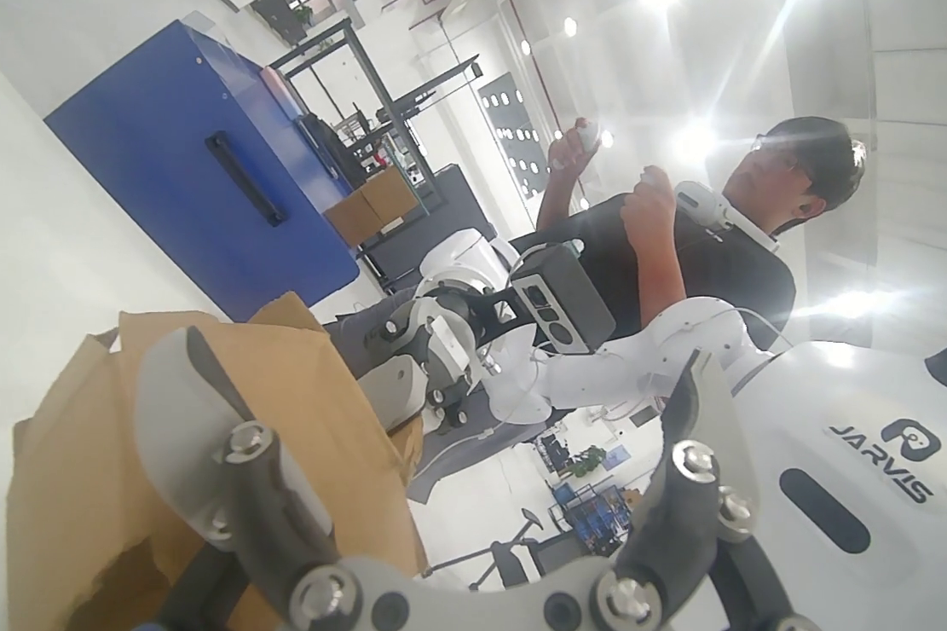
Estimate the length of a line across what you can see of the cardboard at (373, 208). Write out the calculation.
True size ≈ 8.5 cm
Opposite edges: (359, 189), (385, 226)
Size in the image = √((385 − 359)² + (226 − 189)²) = 45 px
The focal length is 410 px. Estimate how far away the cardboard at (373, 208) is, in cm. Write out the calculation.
Depth = focal length × true size ÷ size in the image = 410 × 8.5 ÷ 45 = 77.4 cm
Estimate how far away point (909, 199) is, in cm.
378.0
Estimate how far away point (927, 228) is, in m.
3.70
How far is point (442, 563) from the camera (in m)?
2.31
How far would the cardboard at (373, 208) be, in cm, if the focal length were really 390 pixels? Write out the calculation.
Depth = focal length × true size ÷ size in the image = 390 × 8.5 ÷ 45 = 73.7 cm
